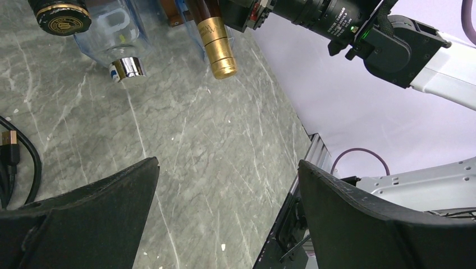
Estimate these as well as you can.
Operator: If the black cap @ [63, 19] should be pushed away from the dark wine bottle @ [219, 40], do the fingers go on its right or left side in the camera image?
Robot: Right.
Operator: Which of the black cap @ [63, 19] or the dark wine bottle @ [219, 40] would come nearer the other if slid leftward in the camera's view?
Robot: The dark wine bottle.
